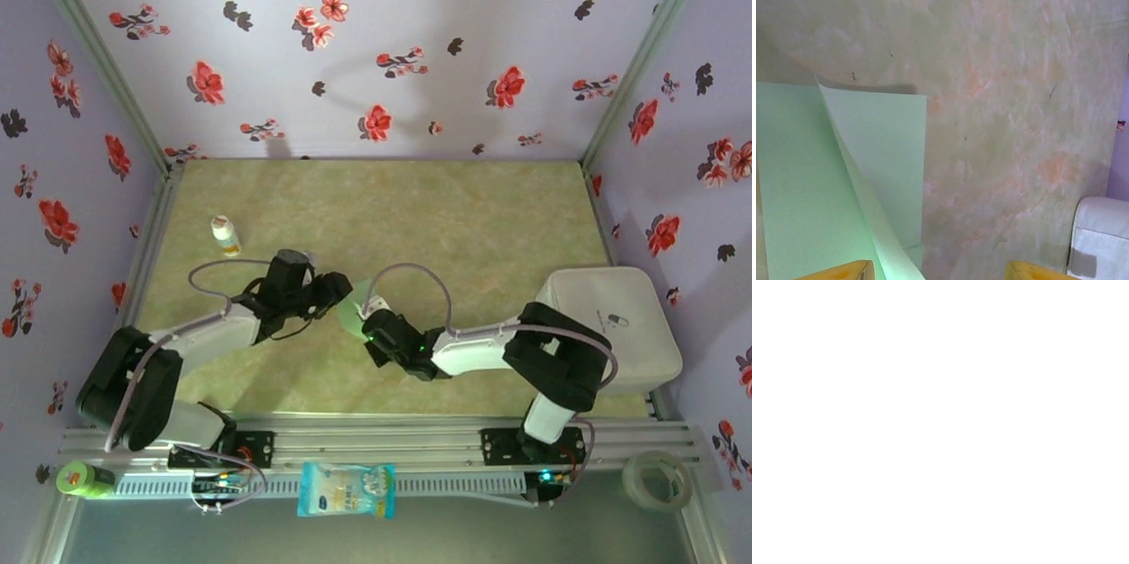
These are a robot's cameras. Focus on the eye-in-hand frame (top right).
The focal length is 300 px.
How far must I push the gripper forward so the fingertips line up with the pinched paper at (808, 195)? A rough figure will do. Tell me briefly.
Approximately 5 cm.
